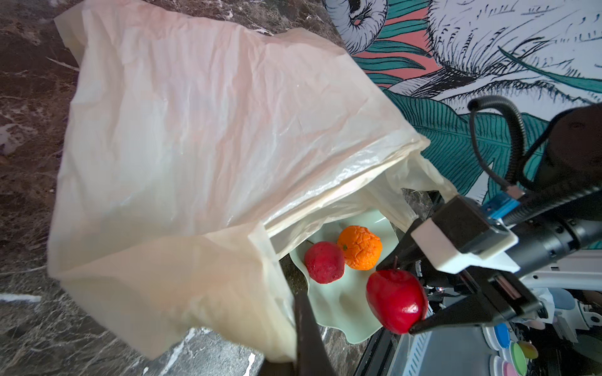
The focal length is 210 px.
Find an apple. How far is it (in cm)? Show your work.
Position in the image: (395, 301)
Edges: (374, 315), (418, 280)
Size in pixels = √((418 - 374)² + (315 - 280)²) = 56 px
Real size ≈ 5.0 cm
Depth = focal length · real size / size in pixels = 210 · 5.0 / 56 = 18.8 cm
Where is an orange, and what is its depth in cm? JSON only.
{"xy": [359, 247], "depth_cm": 32.6}
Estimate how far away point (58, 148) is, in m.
0.205
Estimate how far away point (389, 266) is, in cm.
20.6
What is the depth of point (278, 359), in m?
0.060
